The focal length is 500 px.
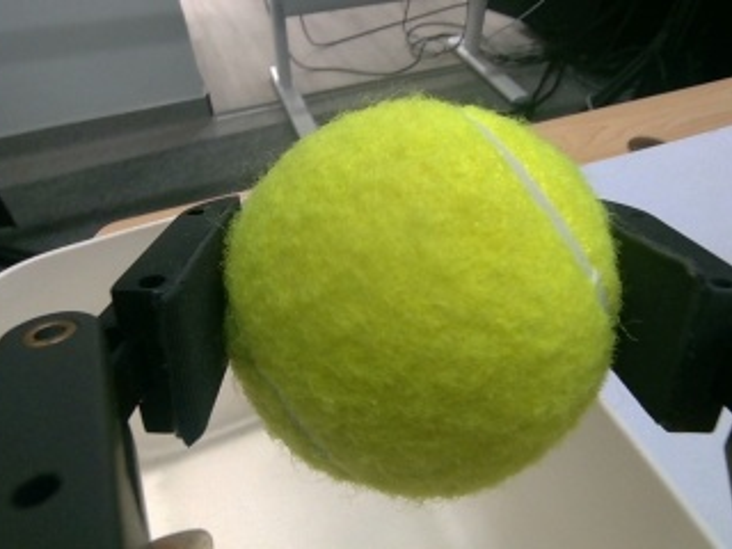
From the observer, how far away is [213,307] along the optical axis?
3.52 inches

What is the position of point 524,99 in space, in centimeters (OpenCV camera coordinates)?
(56.7, -62.3, 174.5)

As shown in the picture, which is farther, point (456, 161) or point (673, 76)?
point (673, 76)

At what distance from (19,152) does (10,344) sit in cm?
178.4

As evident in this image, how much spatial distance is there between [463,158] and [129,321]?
0.056 m

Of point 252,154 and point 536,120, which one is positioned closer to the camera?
point 252,154

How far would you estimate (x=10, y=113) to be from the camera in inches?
56.54

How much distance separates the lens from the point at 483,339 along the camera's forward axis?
0.068 meters

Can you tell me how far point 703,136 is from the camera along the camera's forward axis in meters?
0.497

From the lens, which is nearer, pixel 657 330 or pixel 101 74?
pixel 657 330

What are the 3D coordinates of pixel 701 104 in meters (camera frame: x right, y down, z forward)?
(0.396, -0.201, 0.572)

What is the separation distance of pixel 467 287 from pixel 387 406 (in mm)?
21

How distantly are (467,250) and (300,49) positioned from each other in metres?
2.166

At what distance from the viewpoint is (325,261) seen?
7.2cm

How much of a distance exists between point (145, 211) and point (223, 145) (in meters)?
0.348

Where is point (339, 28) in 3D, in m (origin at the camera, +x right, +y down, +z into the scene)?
(-0.114, -1.074, 2.153)

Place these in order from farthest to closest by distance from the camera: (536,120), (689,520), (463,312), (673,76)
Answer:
(536,120), (673,76), (689,520), (463,312)

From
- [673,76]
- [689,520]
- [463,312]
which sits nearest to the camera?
[463,312]

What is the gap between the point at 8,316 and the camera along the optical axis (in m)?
0.182

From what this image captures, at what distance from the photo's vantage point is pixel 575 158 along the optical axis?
49.9 cm

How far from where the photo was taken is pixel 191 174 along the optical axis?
147.5 centimetres

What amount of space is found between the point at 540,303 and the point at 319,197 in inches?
1.40

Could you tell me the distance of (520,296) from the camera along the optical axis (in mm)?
68
